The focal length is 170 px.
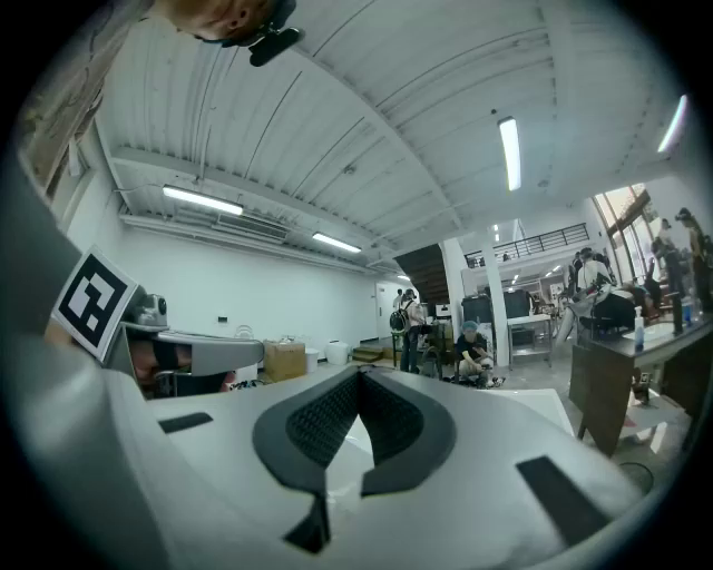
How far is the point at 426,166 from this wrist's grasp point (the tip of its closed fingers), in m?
2.475

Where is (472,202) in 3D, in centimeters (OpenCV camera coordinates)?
(212.1, -149.9, 256.4)

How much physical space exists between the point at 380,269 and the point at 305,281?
2.426m

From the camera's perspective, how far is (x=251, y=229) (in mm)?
2664

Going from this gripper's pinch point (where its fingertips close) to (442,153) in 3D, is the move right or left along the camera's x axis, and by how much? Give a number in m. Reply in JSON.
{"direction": "right", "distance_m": 1.072}

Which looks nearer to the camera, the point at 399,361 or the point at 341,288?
the point at 399,361

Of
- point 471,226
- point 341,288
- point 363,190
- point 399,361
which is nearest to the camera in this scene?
point 363,190

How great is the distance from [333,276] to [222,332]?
10.105ft

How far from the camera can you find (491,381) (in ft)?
5.785

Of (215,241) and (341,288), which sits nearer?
(215,241)

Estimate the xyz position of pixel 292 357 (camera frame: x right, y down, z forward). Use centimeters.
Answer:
(-116.2, 133.4, 275.9)

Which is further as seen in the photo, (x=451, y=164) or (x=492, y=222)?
(x=492, y=222)

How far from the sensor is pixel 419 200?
2.639 metres

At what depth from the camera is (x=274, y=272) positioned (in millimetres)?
3626

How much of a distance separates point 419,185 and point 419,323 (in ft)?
7.582

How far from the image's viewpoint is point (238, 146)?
135.7 centimetres

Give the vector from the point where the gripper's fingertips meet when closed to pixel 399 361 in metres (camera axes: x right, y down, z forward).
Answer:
(0.998, 1.790, 3.608)

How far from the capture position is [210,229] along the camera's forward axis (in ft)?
7.785

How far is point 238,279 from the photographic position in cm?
305.1

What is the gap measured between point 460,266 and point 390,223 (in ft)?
9.439

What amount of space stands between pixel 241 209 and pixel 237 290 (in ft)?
5.669

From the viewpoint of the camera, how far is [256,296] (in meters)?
3.255

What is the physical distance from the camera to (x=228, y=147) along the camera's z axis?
1.326m

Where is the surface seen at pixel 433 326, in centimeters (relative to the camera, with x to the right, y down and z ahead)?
(143.8, 81.6, 295.9)

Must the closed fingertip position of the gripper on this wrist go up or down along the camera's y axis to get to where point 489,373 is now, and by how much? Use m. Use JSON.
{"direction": "down", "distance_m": 1.203}

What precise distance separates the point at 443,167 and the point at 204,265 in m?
4.397

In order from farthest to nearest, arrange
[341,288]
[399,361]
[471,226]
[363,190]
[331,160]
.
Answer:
[341,288] > [399,361] > [471,226] > [363,190] > [331,160]
